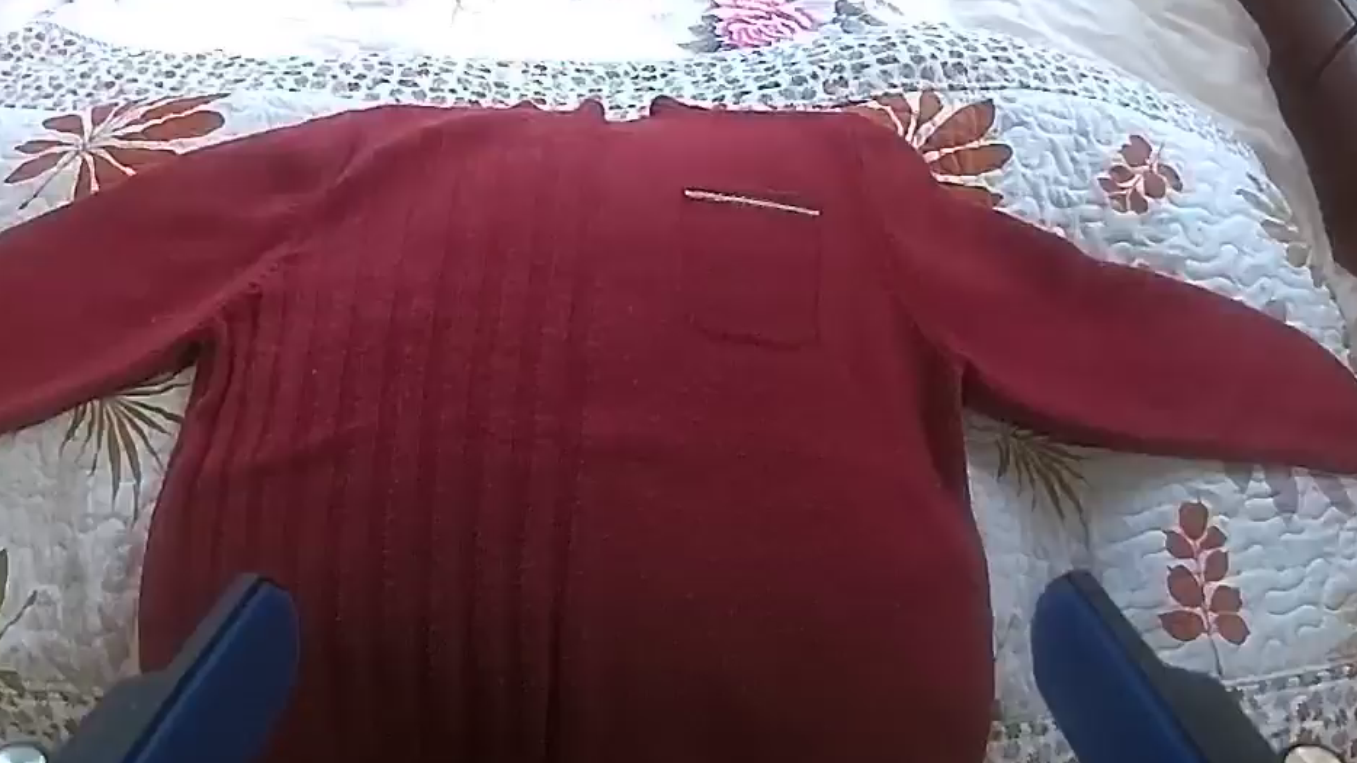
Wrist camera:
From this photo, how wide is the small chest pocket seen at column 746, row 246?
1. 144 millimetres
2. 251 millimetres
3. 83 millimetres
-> 3. 83 millimetres
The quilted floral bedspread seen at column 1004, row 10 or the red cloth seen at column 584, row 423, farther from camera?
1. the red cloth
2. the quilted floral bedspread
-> 2. the quilted floral bedspread
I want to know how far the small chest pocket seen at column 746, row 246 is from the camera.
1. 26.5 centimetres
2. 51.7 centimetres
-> 2. 51.7 centimetres
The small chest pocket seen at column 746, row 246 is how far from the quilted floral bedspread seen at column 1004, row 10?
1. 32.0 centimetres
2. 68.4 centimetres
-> 2. 68.4 centimetres
